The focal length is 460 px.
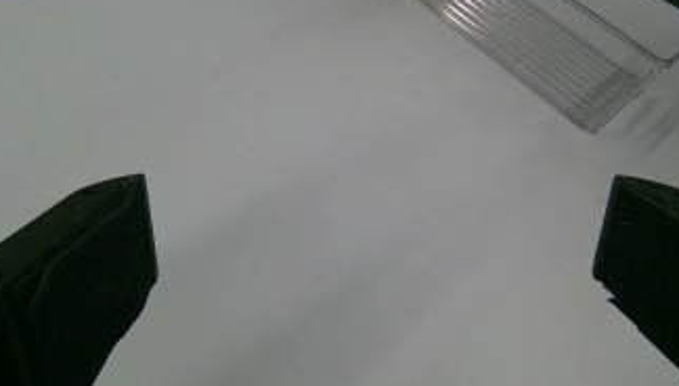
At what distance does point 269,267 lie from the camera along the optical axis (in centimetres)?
24.8

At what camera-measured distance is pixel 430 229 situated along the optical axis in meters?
0.28

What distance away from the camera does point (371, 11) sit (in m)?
0.37

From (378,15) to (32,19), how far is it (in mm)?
251

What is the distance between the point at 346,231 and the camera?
0.27 m

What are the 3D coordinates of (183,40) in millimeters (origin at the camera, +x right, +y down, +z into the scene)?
(-111, -108, 325)

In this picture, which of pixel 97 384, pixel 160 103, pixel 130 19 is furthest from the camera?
pixel 130 19

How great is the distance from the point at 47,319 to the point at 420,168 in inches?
10.07

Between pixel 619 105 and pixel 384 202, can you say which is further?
pixel 619 105

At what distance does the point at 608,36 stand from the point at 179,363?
430 millimetres

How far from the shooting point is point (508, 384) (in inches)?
9.20

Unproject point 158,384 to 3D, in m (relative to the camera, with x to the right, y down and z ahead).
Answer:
(-0.083, 0.088, 0.210)

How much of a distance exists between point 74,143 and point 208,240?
103 millimetres

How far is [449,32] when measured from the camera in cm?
37.4

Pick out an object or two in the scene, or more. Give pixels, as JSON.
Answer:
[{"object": "clear plastic tray", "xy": [571, 43]}]

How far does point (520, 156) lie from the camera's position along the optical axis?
0.32 m

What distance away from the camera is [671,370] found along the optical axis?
251mm

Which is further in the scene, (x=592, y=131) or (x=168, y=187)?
(x=592, y=131)
